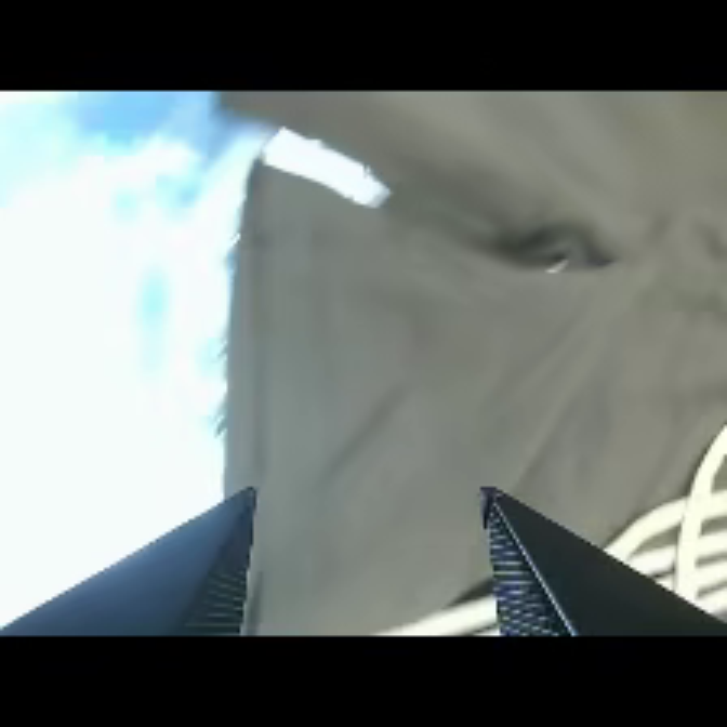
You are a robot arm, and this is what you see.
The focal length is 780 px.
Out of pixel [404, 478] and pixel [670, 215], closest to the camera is pixel [404, 478].
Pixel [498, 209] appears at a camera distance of 401 millimeters.
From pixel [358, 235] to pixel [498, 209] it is 87 millimeters.
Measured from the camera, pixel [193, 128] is 332 millimeters away.
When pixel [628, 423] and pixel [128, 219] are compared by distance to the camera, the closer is pixel [128, 219].
